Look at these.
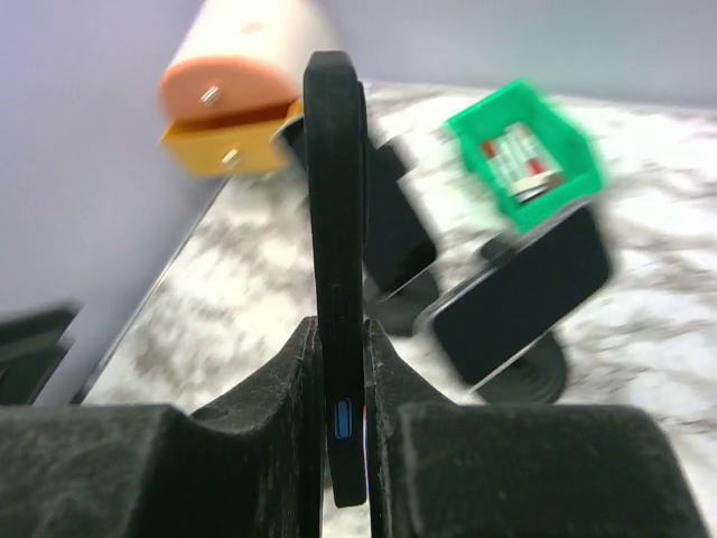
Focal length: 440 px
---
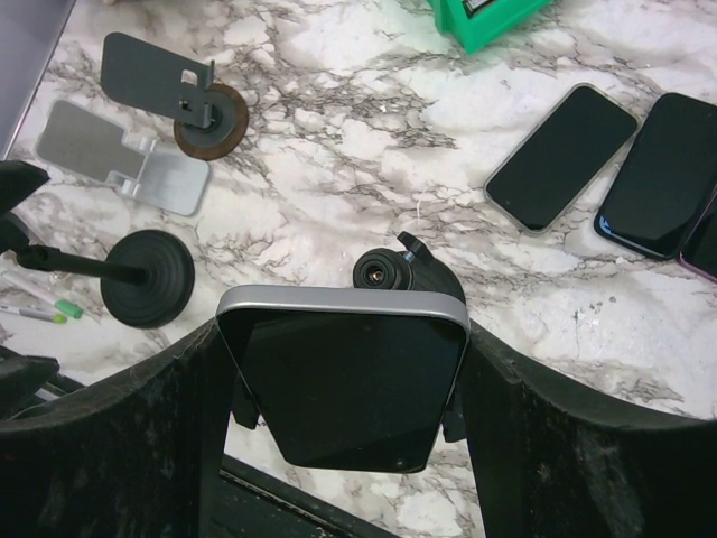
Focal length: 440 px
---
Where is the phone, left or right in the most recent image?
right
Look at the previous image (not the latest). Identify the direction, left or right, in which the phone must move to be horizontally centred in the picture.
left
